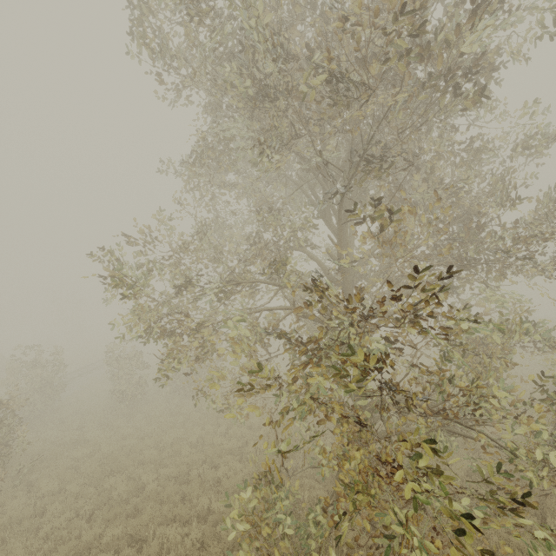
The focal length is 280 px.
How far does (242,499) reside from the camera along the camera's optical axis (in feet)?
15.5

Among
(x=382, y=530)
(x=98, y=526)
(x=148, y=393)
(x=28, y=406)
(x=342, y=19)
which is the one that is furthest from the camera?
(x=148, y=393)

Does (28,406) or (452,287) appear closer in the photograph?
(452,287)

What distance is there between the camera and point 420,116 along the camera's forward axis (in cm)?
477

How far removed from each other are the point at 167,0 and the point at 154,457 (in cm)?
1363

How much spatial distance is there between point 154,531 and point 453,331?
9619mm

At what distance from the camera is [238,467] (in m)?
10.2

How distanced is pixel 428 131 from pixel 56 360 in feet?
69.8

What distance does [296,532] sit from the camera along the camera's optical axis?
5.30 m

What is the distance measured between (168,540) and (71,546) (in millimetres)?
2647

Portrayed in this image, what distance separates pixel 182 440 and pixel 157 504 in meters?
4.78

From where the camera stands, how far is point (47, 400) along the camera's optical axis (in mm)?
16484

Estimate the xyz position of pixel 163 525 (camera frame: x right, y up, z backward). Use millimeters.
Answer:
(-3387, -7328, -8242)

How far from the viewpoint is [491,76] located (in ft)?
17.6

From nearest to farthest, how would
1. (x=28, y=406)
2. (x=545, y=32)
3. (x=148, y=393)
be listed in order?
(x=545, y=32) → (x=28, y=406) → (x=148, y=393)

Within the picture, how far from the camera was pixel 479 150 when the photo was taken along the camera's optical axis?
6773 millimetres

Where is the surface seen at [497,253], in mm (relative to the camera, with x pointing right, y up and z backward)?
(4519, 510, -5727)

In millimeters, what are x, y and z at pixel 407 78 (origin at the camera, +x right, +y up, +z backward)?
(1922, 2950, -4113)

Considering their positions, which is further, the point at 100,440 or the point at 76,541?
the point at 100,440

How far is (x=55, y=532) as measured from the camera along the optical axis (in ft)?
26.2

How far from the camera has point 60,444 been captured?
1359 cm

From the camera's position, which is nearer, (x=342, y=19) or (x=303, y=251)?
(x=342, y=19)
